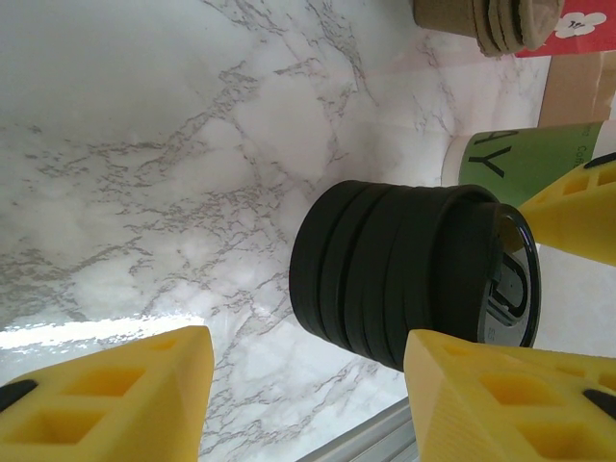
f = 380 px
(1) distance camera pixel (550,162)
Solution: Pixel (550,162) sits about 9.4 in away.
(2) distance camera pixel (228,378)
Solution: Pixel (228,378) sits about 6.5 in away.
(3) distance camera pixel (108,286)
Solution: Pixel (108,286) sits about 4.7 in away.
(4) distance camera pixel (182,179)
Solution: Pixel (182,179) sits about 5.2 in away.
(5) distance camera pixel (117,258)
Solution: Pixel (117,258) sits about 4.7 in away.
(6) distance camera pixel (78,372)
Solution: Pixel (78,372) sits about 2.7 in away.
